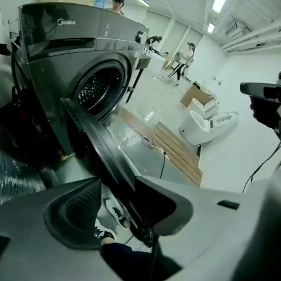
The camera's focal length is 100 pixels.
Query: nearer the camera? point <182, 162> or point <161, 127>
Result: Point <182, 162>.
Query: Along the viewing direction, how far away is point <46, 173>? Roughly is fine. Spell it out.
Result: Forty centimetres.
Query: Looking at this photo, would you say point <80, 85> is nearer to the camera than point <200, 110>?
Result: Yes.
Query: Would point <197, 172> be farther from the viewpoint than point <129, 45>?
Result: Yes.
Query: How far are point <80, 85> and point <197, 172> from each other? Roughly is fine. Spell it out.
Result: One hundred seventy-one centimetres.
